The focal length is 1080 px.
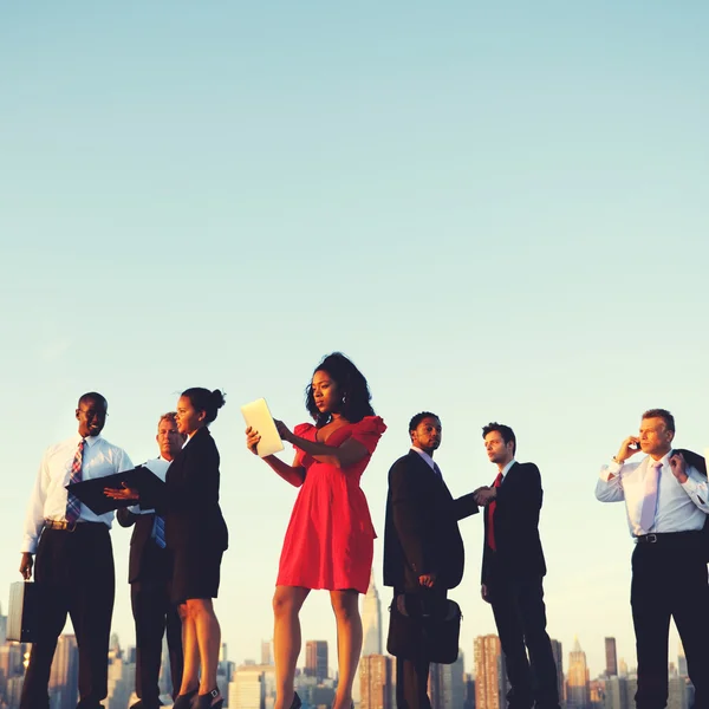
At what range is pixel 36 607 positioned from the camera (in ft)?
26.8

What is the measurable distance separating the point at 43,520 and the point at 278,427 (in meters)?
2.65

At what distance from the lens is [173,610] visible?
9.28 metres

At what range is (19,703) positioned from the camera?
8102 millimetres

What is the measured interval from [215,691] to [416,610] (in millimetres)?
1586

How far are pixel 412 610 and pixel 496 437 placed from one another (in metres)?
1.86

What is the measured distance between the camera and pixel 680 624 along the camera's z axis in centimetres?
793

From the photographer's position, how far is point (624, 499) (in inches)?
334

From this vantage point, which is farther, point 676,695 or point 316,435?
point 676,695

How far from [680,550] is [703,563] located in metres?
0.20

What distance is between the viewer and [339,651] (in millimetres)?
7086

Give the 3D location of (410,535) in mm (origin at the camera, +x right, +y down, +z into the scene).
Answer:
(427, 1378, 8180)

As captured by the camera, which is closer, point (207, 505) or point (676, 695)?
point (207, 505)

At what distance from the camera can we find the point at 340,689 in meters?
7.00

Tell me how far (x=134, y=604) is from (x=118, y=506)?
5.30 ft

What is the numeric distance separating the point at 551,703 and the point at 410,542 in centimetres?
175

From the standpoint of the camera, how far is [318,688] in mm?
25156

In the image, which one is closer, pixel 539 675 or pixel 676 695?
pixel 539 675

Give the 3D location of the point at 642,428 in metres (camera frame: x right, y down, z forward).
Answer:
(2.23, 0.57, 8.34)

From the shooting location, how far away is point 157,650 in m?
9.17

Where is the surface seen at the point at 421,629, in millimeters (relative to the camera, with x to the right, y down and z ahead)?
(498, 2050, 8031)
